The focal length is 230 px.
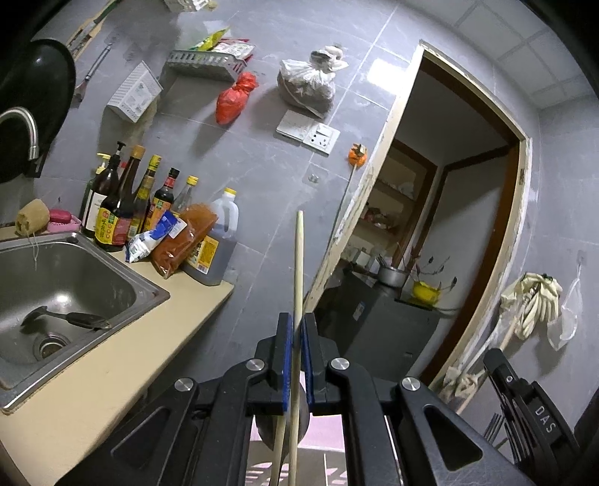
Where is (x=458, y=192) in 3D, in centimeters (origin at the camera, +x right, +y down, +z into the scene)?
(125.4, -52.7, 139.6)

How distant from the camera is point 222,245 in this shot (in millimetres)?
555

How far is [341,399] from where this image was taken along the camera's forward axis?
6.7 cm

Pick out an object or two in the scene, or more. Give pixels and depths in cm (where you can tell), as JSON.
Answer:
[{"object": "beige counter", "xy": [112, 374], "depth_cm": 18.3}, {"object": "dark spoon bowl", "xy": [264, 434]}, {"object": "pale wooden chopstick", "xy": [298, 262]}, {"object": "steel sink", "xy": [142, 299], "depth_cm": 35.8}, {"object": "black spatula", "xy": [67, 318]}]

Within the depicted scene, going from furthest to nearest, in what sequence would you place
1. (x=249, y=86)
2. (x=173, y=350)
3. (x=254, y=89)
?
(x=254, y=89) → (x=249, y=86) → (x=173, y=350)

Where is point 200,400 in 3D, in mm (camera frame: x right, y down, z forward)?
(-33, 48, 64)

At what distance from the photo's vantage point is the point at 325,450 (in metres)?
0.118

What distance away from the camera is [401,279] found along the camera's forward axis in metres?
1.365

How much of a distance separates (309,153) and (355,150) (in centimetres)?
13.3

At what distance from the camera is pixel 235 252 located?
2.138 ft

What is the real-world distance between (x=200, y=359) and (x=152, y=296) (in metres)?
0.427

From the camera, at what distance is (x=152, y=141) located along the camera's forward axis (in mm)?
589

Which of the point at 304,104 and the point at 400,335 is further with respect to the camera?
the point at 400,335

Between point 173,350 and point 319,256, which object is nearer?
point 173,350

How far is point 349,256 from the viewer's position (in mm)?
1934

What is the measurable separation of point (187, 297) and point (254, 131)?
1.624 ft

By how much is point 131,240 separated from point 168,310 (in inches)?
10.02

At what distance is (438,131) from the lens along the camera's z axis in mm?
1377
